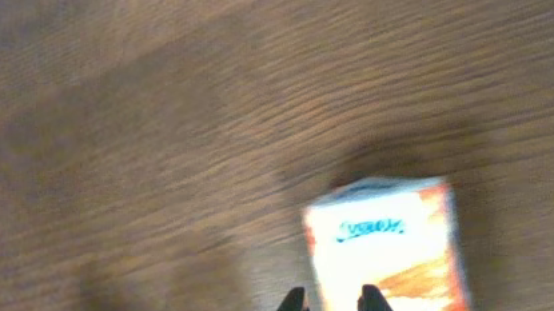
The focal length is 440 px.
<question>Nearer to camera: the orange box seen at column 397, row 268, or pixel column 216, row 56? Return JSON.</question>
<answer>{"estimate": "orange box seen at column 397, row 268"}</answer>
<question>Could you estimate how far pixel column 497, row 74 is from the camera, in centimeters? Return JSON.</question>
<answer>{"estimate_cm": 15.9}</answer>
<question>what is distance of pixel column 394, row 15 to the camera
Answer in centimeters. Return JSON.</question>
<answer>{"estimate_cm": 17.2}</answer>
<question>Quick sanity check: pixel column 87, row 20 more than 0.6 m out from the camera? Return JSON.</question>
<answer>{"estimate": false}</answer>
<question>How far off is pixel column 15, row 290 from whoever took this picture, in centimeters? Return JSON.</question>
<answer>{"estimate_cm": 26.4}</answer>
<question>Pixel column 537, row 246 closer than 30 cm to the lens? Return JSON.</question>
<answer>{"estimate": true}</answer>
